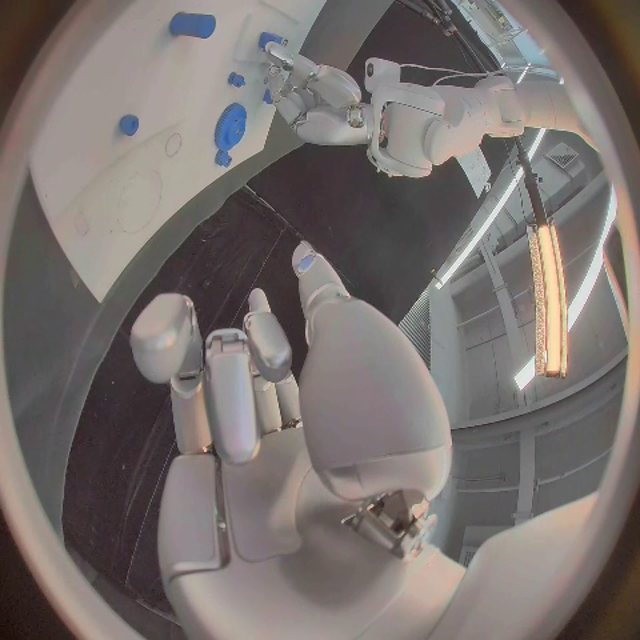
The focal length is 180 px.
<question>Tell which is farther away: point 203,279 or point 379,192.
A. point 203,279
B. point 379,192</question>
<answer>B.</answer>
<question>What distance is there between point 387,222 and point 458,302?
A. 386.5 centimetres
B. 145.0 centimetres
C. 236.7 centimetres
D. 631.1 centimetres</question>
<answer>C.</answer>
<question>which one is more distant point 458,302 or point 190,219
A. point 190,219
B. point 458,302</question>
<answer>B.</answer>
